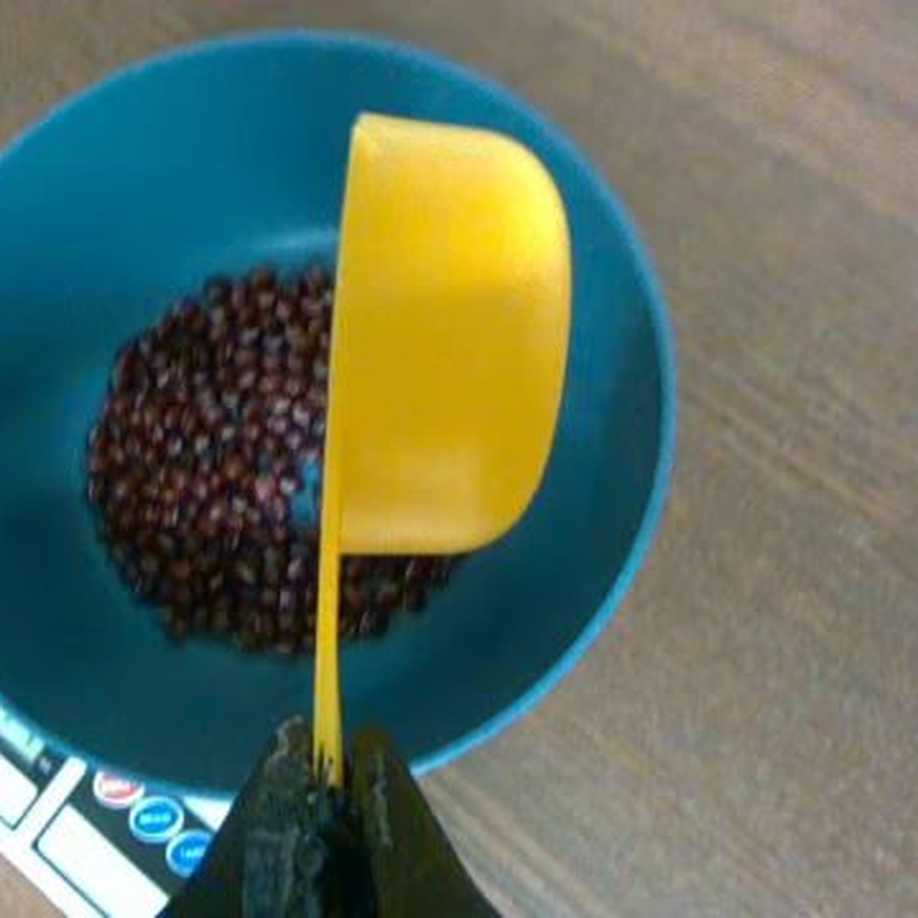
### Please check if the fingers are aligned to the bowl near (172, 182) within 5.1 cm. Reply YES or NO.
NO.

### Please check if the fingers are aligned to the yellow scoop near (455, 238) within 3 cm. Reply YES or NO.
NO.

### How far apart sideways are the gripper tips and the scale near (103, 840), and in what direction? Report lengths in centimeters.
It's 6.9 cm to the left.

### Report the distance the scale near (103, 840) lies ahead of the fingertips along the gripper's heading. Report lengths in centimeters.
Something like 9.7 cm.

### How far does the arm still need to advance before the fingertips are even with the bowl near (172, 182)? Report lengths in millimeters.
Roughly 160 mm.

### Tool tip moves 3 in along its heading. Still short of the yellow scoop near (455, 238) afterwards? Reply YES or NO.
NO.

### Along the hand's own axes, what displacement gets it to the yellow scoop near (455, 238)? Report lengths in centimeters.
It's 1.5 cm to the right, 5.2 cm up and 4.2 cm forward in the gripper's frame.

